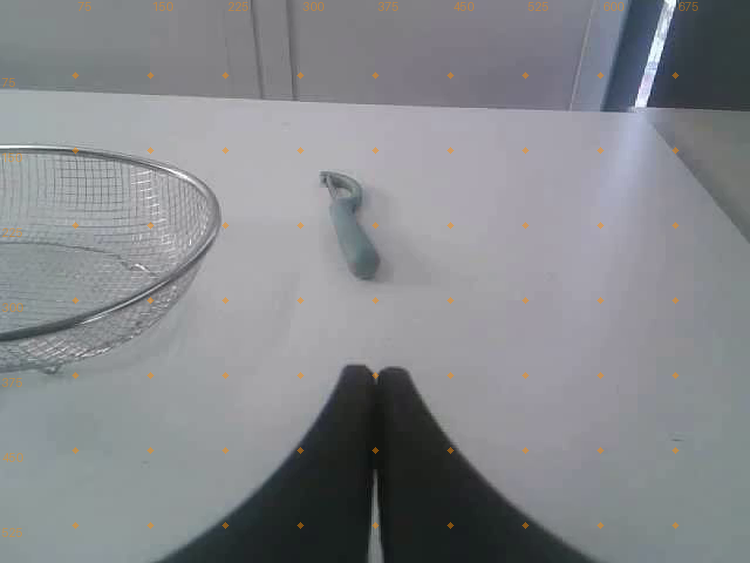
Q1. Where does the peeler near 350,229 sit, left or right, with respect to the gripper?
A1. left

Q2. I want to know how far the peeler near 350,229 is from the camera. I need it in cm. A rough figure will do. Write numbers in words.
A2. forty-five centimetres

